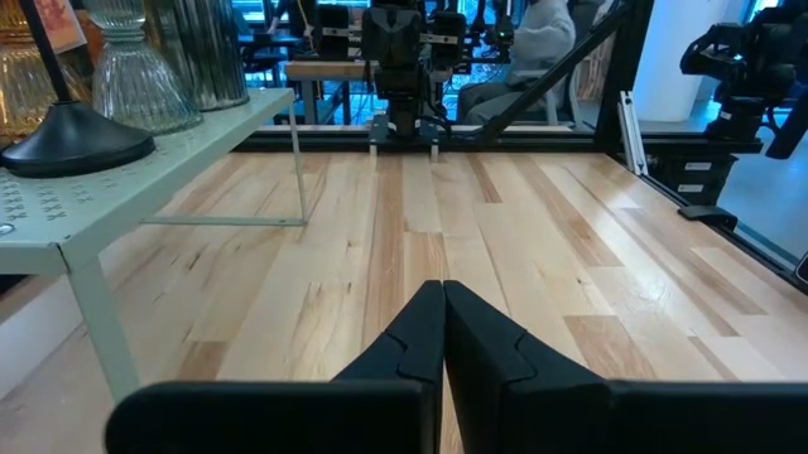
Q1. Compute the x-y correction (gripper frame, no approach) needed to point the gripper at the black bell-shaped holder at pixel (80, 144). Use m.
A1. It's 0.172 meters left and 0.027 meters up in the gripper's frame.

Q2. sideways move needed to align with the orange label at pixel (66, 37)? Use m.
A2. 0.253 meters left, more or less.

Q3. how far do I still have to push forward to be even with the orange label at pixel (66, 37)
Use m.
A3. 0.220 meters.

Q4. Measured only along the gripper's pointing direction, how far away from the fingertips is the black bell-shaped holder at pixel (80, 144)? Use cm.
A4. 10.6 centimeters forward.

